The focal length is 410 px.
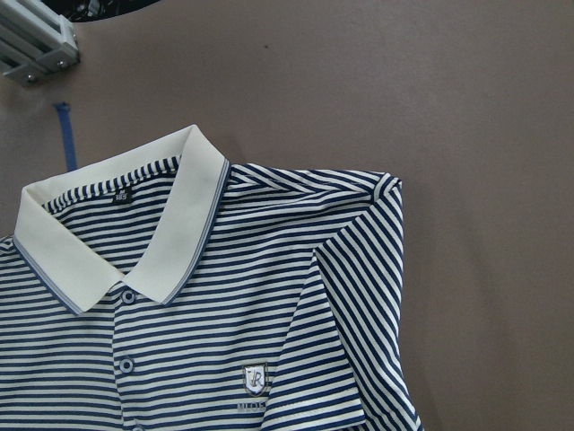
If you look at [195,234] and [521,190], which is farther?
[195,234]

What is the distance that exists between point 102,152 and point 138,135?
35 millimetres

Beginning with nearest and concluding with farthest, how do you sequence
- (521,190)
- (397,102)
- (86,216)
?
(521,190) → (397,102) → (86,216)

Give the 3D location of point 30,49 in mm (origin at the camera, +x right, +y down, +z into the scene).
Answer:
(-206, -132, 331)

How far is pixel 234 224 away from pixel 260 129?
7.6 centimetres

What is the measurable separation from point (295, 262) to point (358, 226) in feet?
0.169

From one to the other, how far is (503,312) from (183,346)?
217 mm

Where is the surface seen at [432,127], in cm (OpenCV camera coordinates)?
(10.0, -6.0, 28.7)

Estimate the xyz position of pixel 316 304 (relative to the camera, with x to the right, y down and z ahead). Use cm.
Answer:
(1.8, 6.0, 27.4)

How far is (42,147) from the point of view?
0.360 meters

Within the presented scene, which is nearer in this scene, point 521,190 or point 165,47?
point 521,190

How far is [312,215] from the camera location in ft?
0.952

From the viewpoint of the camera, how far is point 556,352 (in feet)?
0.820

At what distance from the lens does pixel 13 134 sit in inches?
14.56

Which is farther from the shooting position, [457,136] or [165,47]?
[165,47]

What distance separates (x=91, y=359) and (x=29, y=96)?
238 millimetres

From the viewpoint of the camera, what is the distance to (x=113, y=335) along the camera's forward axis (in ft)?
1.013

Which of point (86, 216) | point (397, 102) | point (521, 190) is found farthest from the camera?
point (86, 216)

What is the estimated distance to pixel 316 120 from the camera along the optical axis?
0.308 m

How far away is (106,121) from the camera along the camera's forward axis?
1.146ft

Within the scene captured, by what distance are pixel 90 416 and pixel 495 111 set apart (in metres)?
0.363

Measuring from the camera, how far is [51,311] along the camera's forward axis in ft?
1.084

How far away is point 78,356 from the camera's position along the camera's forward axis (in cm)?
32.0
